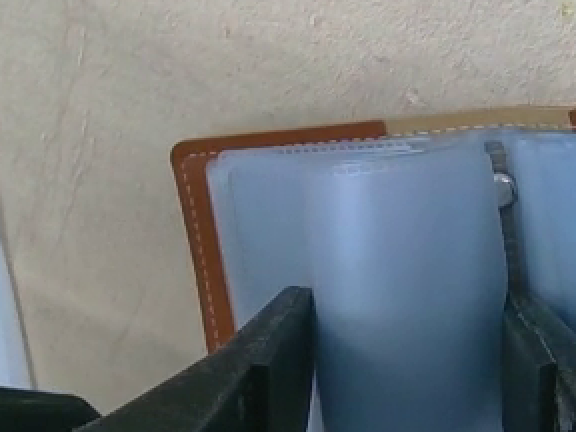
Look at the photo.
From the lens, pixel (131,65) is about 19.7 centimeters away.
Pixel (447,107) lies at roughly 14.7 centimeters from the camera.
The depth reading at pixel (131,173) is 20.7 centimeters.
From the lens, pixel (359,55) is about 15.6 centimeters away.
